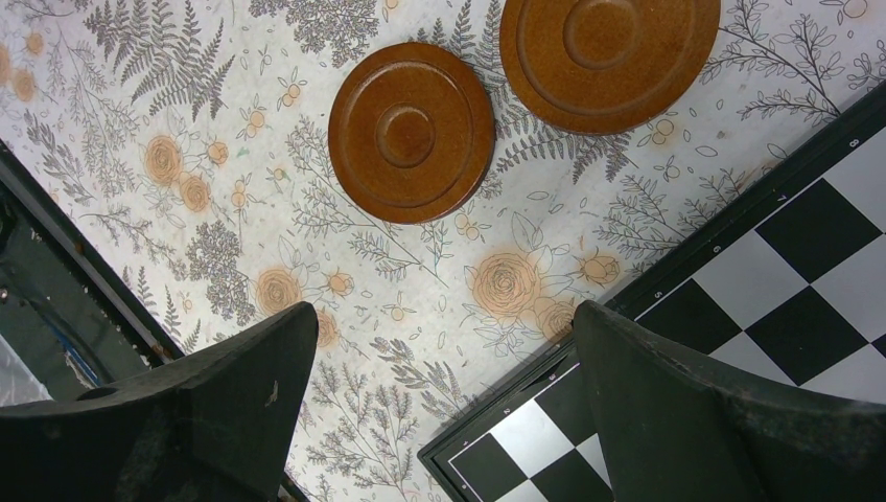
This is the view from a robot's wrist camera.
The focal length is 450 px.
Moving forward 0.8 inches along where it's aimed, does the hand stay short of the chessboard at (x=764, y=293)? yes
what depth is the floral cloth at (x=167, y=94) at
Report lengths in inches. Looks like 13.7 inches.
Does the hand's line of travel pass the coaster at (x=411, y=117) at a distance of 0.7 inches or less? no
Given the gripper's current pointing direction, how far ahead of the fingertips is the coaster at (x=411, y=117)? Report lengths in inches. Still 6.5 inches.
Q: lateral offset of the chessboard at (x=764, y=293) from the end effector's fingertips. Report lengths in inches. From here, 6.1 inches right.
